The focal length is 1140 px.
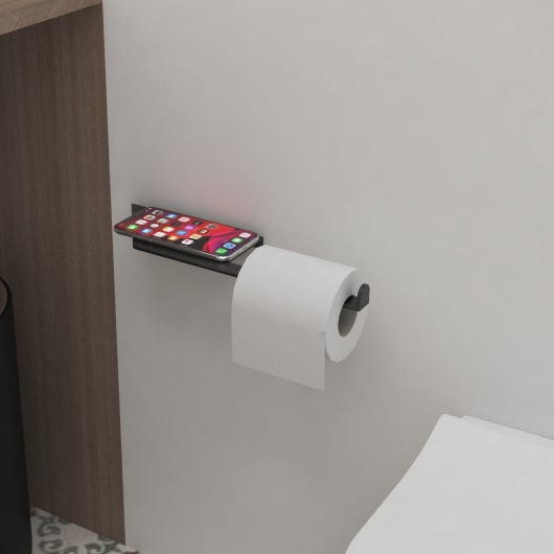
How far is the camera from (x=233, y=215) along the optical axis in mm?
1609

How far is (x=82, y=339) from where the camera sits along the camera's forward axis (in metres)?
1.83

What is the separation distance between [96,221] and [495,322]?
0.62 metres

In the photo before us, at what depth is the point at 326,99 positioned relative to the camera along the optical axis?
4.79 feet

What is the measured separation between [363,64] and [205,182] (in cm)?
31

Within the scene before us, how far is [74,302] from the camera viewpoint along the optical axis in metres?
1.81

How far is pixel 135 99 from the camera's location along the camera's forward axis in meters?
1.61

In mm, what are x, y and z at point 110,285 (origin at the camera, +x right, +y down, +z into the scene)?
(-258, 14, 1755)

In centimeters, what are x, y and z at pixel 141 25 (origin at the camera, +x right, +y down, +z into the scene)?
(-19, -35, 156)

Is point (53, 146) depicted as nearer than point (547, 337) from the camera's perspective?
No

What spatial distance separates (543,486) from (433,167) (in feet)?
1.32

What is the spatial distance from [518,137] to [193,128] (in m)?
0.46

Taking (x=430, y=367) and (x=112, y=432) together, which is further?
(x=112, y=432)

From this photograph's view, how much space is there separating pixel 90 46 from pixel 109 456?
2.29 ft

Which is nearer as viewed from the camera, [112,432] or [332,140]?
[332,140]

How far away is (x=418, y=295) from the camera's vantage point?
4.93 feet

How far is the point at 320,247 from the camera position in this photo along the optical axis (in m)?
1.55

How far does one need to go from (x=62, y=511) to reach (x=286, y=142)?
88 centimetres

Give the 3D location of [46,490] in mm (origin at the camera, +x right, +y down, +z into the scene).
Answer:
(-412, 382, 2031)

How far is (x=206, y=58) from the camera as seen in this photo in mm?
1525

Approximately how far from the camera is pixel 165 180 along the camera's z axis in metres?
1.64
